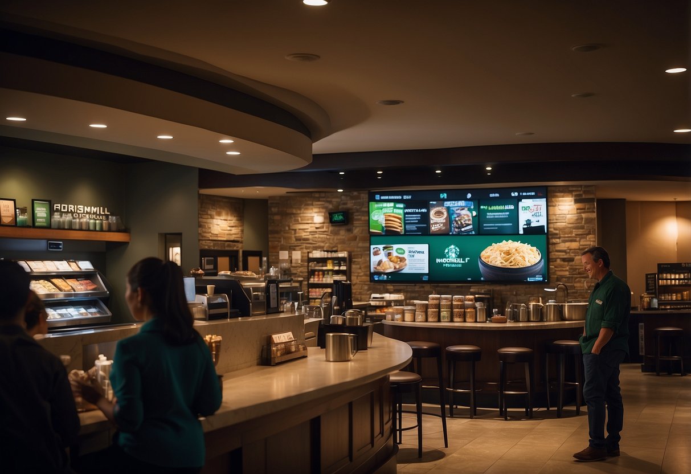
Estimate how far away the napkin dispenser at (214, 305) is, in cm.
427.7
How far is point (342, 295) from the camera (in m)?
6.926
